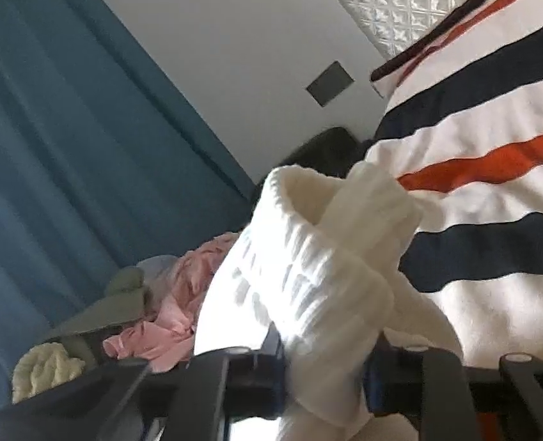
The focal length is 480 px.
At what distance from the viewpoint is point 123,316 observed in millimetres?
1355

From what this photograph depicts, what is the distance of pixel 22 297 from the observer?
1475 mm

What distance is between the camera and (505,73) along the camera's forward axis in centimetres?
65.0

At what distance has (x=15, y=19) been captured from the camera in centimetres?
174.3

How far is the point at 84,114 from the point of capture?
180.5 cm

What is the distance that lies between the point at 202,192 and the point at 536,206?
5.441 ft

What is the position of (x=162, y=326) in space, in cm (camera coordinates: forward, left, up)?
(124.8, 29.8, -28.5)

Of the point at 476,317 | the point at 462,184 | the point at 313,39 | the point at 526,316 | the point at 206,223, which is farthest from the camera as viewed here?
the point at 206,223

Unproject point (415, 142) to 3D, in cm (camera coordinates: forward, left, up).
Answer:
(79.4, -24.9, 13.7)

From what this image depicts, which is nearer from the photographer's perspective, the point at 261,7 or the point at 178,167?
the point at 261,7

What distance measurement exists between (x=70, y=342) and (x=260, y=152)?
1.062 m

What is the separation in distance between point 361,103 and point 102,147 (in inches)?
40.41

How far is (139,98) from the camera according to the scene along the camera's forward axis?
1.951 metres

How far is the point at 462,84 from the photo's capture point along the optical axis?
0.738 meters

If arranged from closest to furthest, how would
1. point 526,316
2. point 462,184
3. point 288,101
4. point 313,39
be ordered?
point 526,316 → point 462,184 → point 313,39 → point 288,101

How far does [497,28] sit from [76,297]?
151.5 cm

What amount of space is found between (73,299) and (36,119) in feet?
2.365

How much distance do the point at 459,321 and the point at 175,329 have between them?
971mm

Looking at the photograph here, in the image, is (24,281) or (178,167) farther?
(178,167)

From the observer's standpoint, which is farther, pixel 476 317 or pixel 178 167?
pixel 178 167

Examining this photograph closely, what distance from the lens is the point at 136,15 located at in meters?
1.883

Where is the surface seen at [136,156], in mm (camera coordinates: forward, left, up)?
(1877, 552, 259)

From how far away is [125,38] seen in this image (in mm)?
1986
